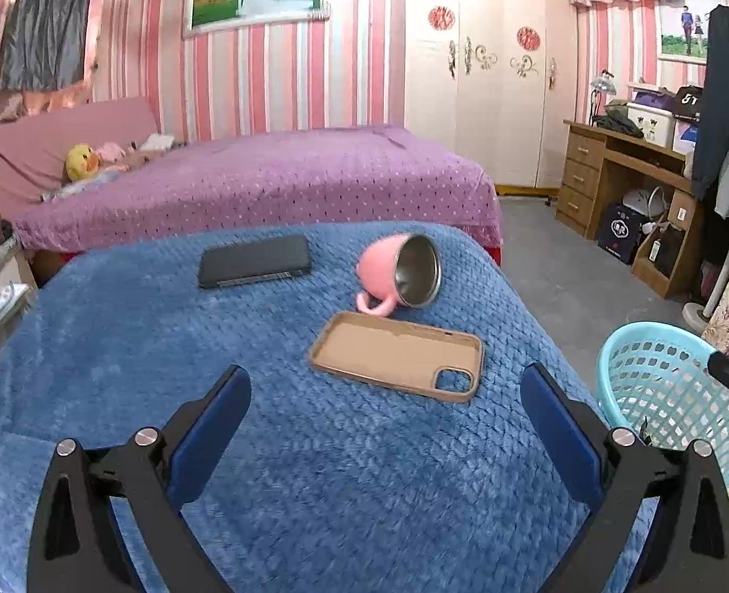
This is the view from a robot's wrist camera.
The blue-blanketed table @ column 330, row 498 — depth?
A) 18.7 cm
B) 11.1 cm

A)

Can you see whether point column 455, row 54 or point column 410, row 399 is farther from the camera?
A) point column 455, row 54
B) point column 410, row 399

A)

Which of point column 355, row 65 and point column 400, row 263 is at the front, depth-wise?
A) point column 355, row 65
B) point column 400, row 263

B)

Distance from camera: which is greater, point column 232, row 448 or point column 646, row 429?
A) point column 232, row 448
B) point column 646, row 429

B)

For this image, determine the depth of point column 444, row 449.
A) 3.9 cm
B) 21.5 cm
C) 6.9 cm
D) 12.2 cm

B)

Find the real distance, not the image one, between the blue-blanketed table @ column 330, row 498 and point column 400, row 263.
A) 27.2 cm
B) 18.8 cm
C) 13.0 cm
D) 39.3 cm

A)

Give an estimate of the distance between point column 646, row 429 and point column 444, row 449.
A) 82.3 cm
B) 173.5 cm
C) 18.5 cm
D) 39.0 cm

D)

